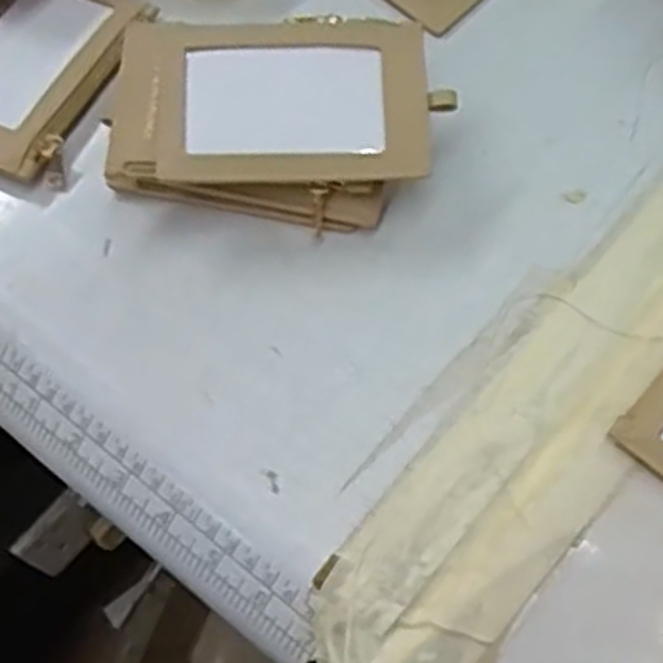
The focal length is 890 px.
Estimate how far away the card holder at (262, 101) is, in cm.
36.8
